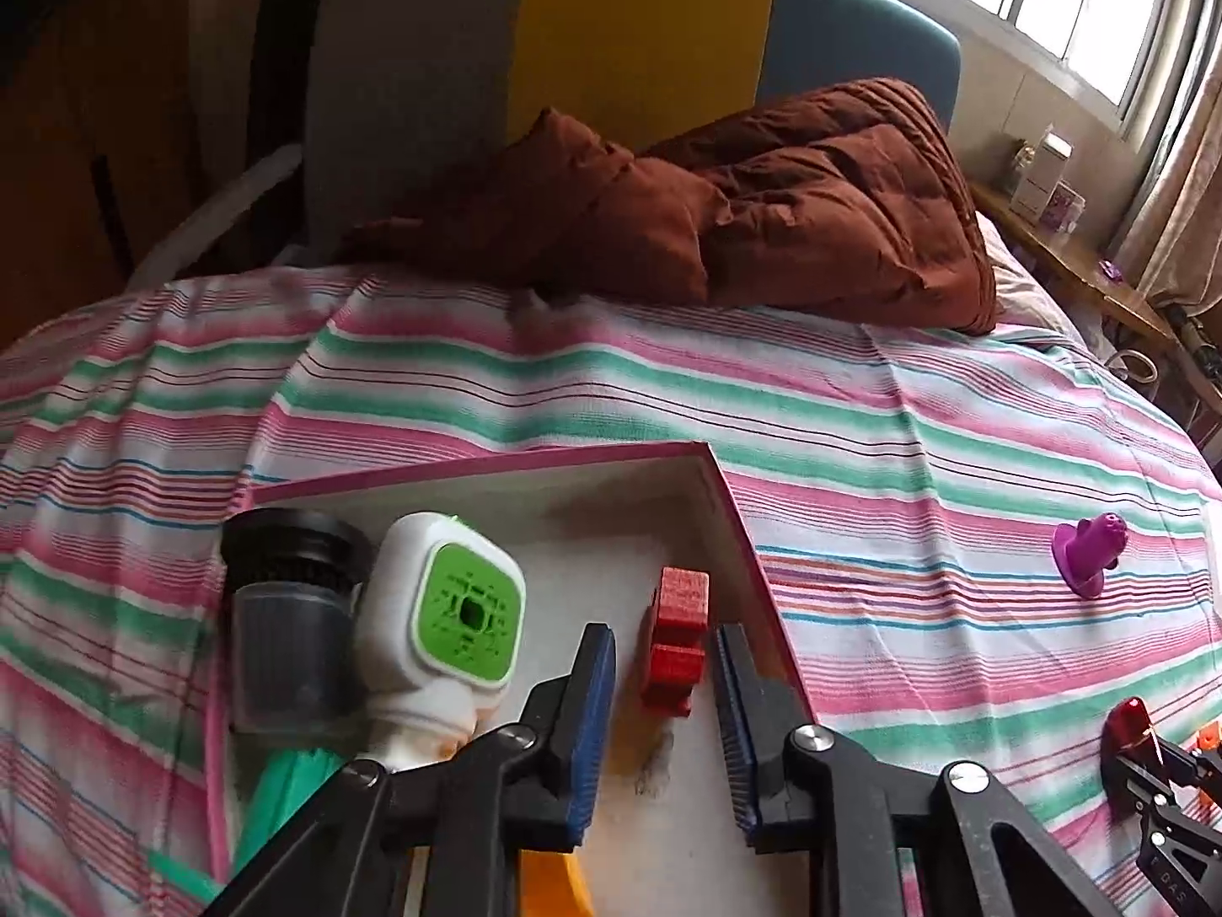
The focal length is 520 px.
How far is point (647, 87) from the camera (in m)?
0.60
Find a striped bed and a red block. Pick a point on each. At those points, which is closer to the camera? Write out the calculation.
Striped bed: at (887, 432), depth ≈ 27.9 cm
Red block: at (677, 637), depth ≈ 15.2 cm
Comparison: 15.2 < 27.9
Answer: red block
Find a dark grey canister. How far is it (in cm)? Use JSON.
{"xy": [290, 629], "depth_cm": 11.8}
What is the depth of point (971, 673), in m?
0.19
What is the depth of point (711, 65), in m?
0.58
